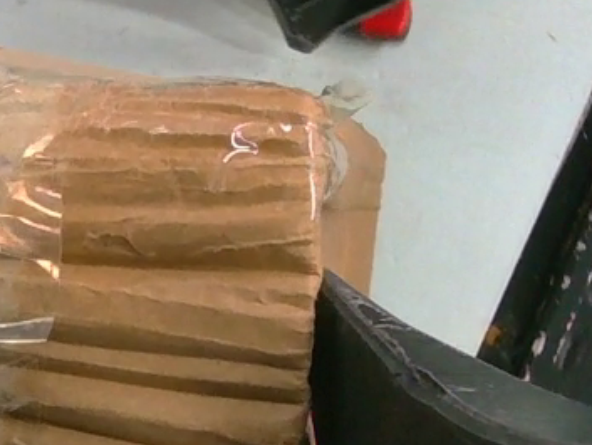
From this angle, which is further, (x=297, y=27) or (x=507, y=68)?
(x=507, y=68)

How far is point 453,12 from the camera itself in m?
0.393

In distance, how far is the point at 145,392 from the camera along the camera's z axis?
0.129 m

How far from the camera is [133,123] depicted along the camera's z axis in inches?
5.29

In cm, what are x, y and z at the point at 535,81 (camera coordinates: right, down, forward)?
(11.4, -6.9, 38.1)

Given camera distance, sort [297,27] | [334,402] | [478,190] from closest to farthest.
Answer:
1. [334,402]
2. [297,27]
3. [478,190]

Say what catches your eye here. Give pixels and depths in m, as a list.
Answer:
- box [133,180]: 0.131 m

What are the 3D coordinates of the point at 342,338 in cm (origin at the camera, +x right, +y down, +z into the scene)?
(0.7, 1.9, 12.1)

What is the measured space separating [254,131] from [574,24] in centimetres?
29.8

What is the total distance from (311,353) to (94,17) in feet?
1.147

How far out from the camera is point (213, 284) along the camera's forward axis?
5.08 inches

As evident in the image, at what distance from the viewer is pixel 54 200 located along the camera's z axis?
13.0 cm

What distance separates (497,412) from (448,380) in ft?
0.039

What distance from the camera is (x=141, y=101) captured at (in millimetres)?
137

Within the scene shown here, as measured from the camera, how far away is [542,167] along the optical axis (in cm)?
37.1

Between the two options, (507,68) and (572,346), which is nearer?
(572,346)

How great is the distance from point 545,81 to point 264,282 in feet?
0.955

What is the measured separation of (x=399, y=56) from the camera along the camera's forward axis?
39.2 centimetres
